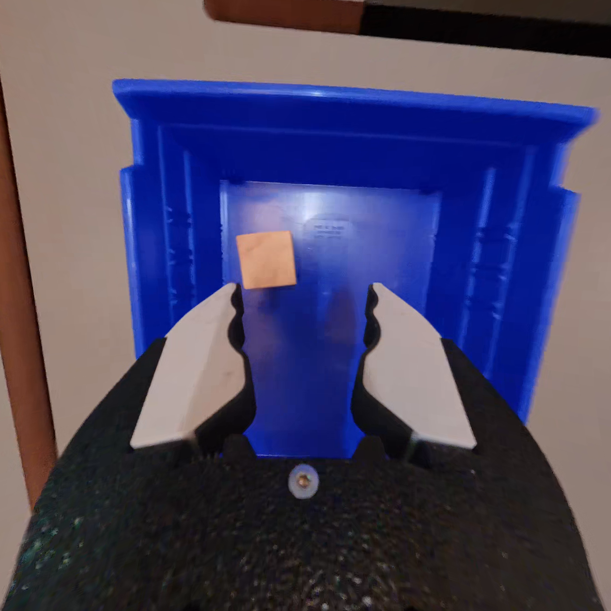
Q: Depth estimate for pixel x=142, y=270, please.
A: Looks like 12.8 centimetres.
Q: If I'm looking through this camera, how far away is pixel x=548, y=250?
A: That's 13.0 centimetres.
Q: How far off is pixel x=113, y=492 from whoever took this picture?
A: 5.1 centimetres.
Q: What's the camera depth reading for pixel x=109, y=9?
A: Roughly 18.7 centimetres.
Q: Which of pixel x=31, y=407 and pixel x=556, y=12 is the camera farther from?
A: Pixel x=31, y=407 is farther.
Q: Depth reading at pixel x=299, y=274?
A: It's roughly 22.6 centimetres from the lens.
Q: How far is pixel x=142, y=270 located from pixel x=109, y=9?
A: approx 21.6 centimetres
